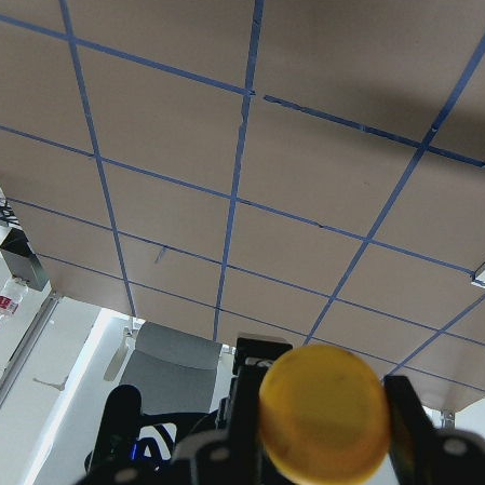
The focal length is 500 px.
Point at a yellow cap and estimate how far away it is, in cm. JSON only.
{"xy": [324, 430], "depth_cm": 13.2}
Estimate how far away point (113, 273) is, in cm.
123.5
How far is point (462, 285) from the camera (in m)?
0.90
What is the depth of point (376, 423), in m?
0.14
